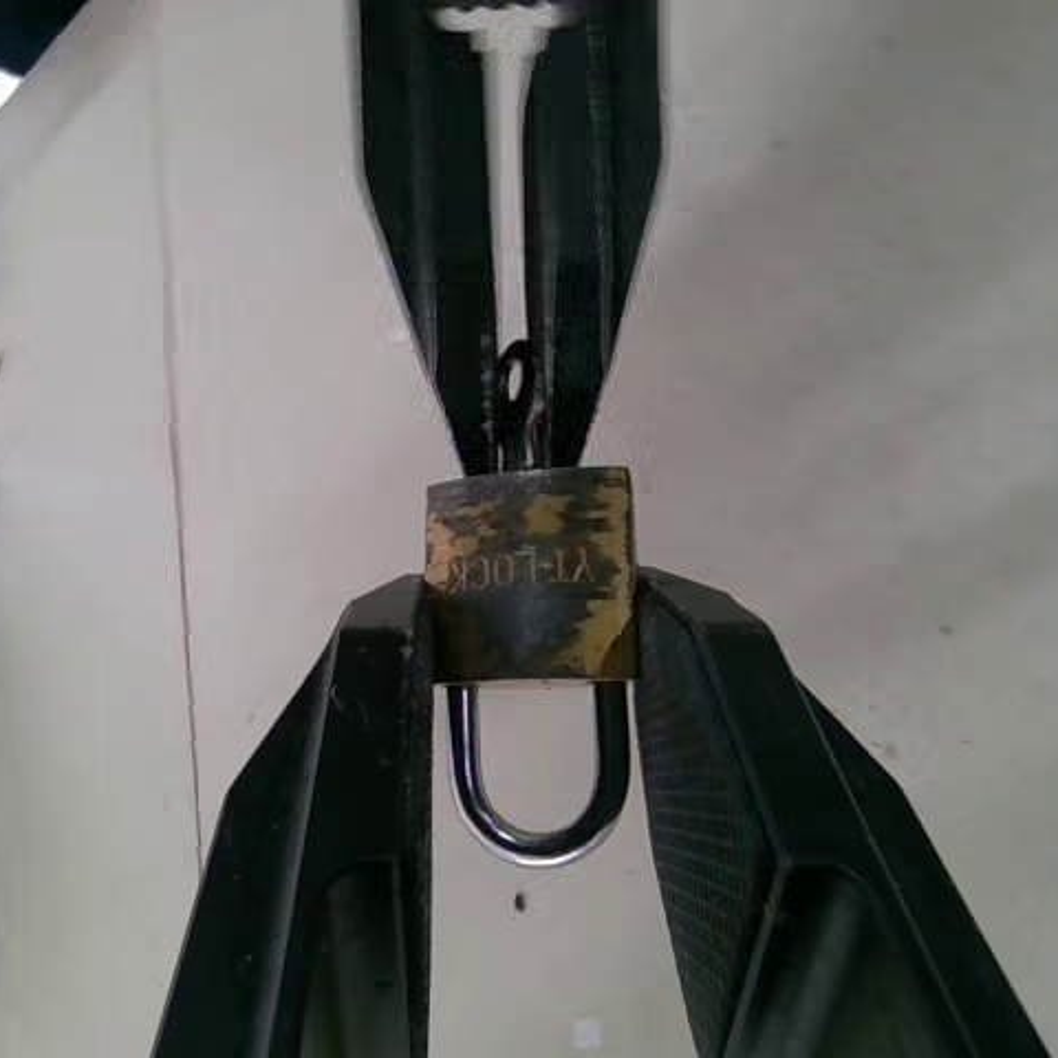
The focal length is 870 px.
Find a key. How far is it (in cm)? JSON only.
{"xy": [512, 397], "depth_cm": 10.6}
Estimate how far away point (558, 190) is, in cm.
9.3
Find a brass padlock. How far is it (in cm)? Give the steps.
Position in the image: (530, 574)
Edge pixels: (424, 578), (633, 574)
Span in pixels = √((633 − 424)² + (578 − 574)²) = 209 px
Physical span ≈ 2.3 cm
Depth = focal length × physical span / span in pixels = 870 × 2.3 / 209 = 9.6 cm
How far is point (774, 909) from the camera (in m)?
0.059
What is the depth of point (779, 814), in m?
0.060
